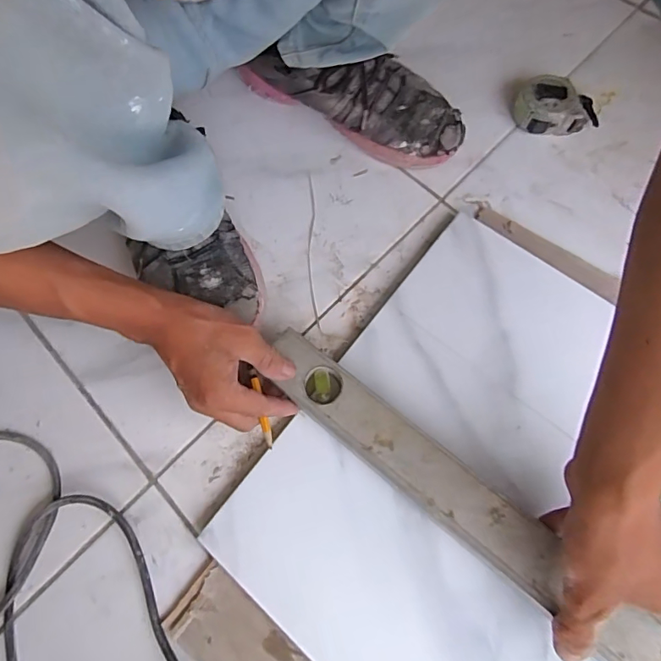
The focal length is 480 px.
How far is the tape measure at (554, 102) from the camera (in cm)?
55.1
